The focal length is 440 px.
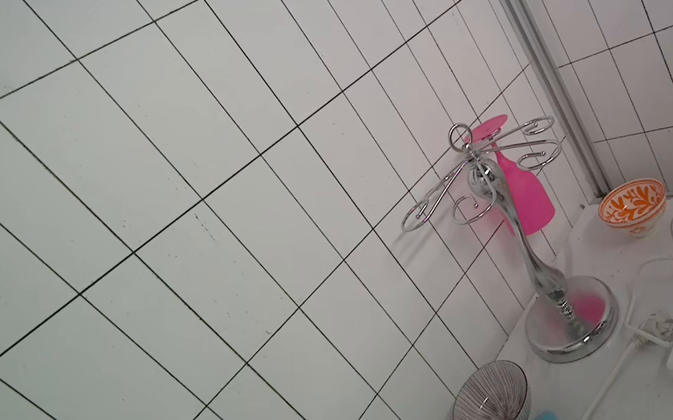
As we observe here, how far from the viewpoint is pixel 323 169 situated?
592 millimetres

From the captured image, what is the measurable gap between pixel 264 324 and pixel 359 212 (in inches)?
6.86

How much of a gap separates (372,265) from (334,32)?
299 mm

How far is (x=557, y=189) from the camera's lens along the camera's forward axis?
784 millimetres

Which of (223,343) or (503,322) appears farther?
(503,322)

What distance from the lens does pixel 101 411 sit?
48.2 centimetres

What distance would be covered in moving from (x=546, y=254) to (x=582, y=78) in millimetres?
317

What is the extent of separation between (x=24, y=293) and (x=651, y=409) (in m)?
0.625

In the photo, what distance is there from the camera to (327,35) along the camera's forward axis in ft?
1.978

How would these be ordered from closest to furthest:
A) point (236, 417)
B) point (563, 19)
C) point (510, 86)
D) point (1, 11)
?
1. point (1, 11)
2. point (236, 417)
3. point (563, 19)
4. point (510, 86)

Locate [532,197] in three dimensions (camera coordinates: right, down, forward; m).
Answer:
(0.296, -0.018, 0.618)

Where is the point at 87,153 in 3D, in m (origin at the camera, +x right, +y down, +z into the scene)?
(-0.220, -0.050, 0.492)

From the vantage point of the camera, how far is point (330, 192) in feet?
1.949

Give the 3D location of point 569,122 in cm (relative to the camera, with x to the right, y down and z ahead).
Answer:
(46.2, -16.4, 79.1)

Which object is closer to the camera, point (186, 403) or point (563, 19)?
point (186, 403)

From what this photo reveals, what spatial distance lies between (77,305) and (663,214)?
2.547 feet

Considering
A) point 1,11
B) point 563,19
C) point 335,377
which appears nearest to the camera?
point 1,11

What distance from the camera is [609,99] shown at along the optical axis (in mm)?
703

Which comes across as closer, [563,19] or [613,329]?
[613,329]

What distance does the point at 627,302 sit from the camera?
1.823ft

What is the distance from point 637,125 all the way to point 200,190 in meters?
0.706

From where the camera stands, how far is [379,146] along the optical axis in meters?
0.629

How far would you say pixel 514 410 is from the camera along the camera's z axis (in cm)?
54.5
